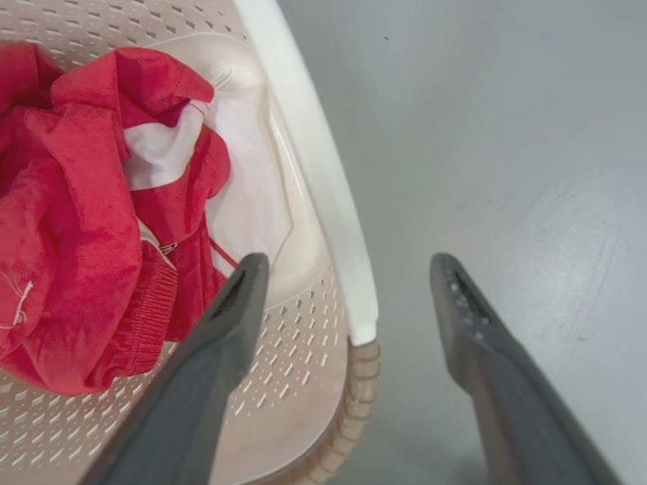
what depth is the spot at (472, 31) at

It's about 24.8 centimeters away.

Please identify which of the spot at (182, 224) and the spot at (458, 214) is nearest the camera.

The spot at (182, 224) is nearer.

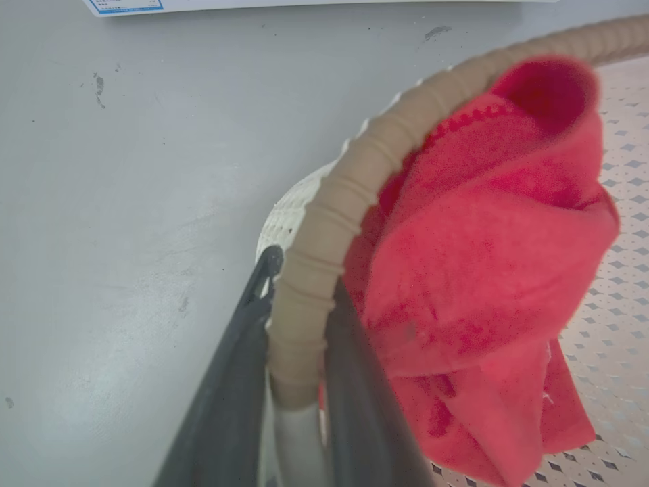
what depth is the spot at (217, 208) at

It's about 43.2 centimeters away.

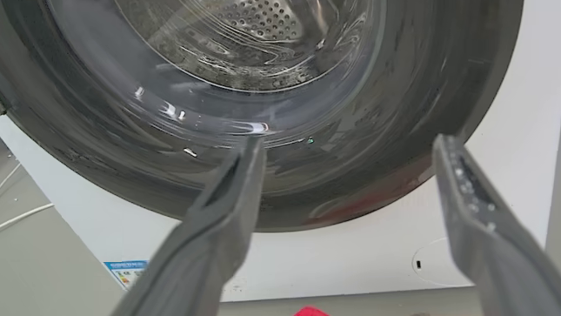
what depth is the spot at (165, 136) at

It's about 47.2 centimeters away.

